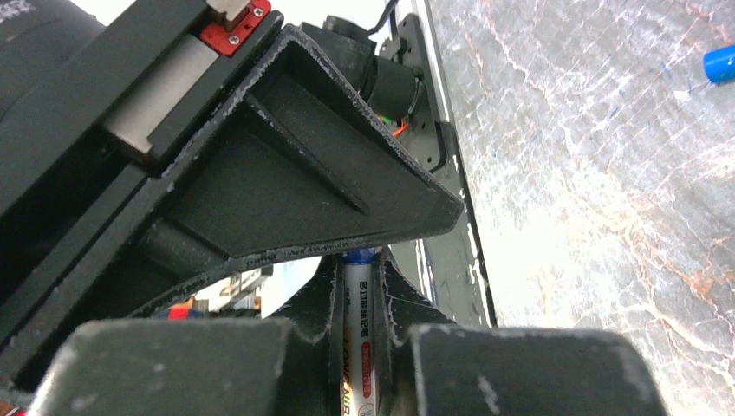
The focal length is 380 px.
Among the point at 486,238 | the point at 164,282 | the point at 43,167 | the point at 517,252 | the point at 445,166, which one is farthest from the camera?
the point at 445,166

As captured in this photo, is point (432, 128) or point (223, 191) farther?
point (432, 128)

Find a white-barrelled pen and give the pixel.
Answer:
(358,346)

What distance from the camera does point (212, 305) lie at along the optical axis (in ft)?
3.21

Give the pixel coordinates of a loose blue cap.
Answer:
(719, 65)

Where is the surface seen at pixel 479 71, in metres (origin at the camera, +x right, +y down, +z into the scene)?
(0.105, -0.127, 0.343)

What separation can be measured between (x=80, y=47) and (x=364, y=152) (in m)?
0.07

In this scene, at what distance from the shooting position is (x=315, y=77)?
0.10m

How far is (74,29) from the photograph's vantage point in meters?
0.08

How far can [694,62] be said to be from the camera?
8.19 inches

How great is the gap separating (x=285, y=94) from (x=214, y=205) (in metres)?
0.04

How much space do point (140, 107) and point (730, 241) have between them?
25.8 centimetres

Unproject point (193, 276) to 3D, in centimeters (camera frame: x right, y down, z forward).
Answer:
(-4.0, 1.6, 8.7)

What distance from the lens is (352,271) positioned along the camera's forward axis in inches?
4.37

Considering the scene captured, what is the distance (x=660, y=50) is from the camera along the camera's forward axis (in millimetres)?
222

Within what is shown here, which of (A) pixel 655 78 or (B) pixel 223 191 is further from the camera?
(A) pixel 655 78

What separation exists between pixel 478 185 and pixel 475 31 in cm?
14.9

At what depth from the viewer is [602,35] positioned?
25.2cm

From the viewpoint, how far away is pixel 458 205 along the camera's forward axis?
132 mm
